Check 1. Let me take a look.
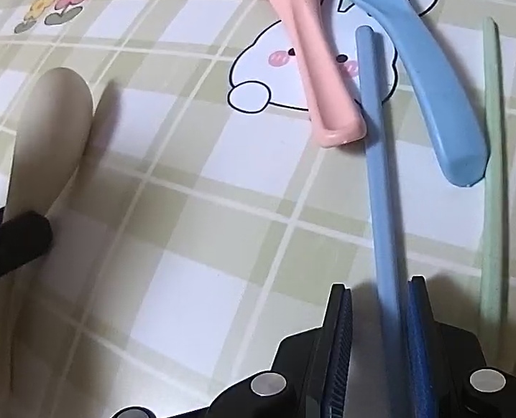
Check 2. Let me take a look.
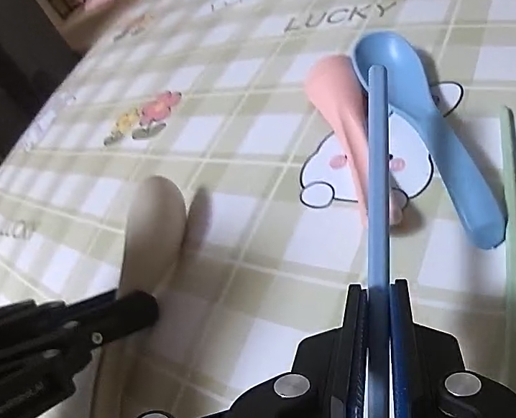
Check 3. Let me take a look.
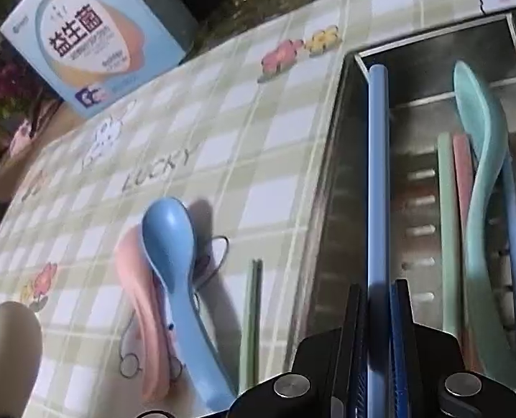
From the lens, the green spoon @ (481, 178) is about 14.9 cm away.
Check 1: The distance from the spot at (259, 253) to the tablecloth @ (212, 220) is 2.2 cm.
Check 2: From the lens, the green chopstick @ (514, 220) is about 15.4 cm away.
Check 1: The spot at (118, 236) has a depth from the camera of 16.7 cm.
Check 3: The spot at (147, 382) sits 22.5 cm from the camera.
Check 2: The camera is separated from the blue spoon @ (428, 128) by 18.3 cm.
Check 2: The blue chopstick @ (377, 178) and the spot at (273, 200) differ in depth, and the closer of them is the blue chopstick @ (377, 178).
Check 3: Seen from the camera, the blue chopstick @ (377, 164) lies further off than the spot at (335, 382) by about 5.1 cm.
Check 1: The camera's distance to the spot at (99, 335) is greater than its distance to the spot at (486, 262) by 3.5 cm.
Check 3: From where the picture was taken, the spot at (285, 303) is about 20.4 cm away.
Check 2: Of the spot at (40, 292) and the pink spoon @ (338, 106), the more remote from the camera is the spot at (40, 292).
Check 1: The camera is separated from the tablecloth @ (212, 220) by 15.5 cm.
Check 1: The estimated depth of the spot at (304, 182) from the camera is 15.0 cm.
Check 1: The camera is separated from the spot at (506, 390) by 6.6 cm.
